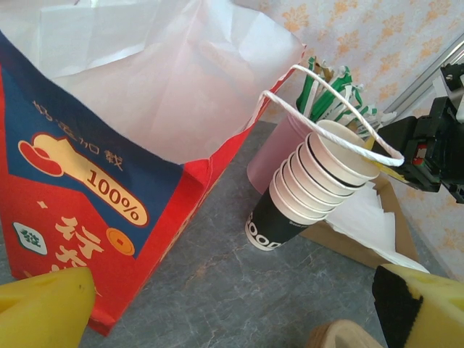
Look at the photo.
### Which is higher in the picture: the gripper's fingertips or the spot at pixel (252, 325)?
The gripper's fingertips.

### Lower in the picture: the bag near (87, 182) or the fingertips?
The fingertips.

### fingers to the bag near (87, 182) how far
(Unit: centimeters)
9.4 cm.

